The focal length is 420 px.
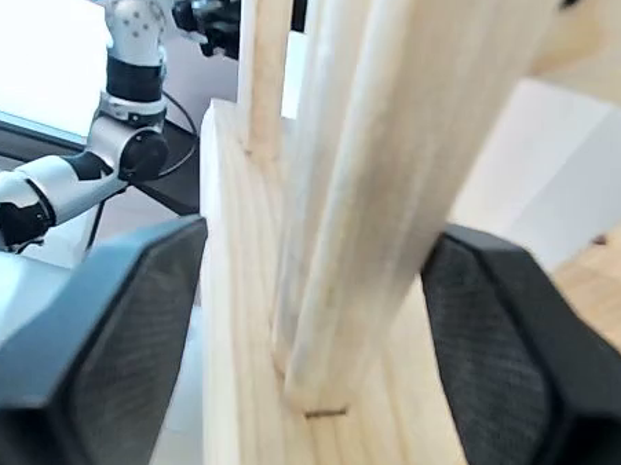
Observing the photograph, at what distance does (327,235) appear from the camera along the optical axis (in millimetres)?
78

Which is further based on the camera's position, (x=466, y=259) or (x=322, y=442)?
(x=322, y=442)

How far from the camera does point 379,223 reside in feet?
0.243

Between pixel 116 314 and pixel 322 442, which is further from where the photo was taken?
pixel 322 442

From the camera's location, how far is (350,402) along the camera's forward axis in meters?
0.114

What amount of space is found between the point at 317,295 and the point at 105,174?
1.511 ft

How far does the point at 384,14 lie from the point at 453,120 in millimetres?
19

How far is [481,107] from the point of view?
6.2 centimetres

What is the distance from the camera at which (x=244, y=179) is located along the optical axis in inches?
7.56

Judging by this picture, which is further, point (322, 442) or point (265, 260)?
point (265, 260)

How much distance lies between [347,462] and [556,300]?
6.9cm

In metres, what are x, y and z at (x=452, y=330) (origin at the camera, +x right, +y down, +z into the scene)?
(0.026, 0.018, 0.078)

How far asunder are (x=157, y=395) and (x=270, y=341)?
46mm

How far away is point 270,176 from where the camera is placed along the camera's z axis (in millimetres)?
198

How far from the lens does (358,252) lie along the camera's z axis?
7.8 cm

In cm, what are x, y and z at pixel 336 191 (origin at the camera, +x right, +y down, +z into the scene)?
(0.5, -0.7, 7.2)

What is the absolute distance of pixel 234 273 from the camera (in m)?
0.142
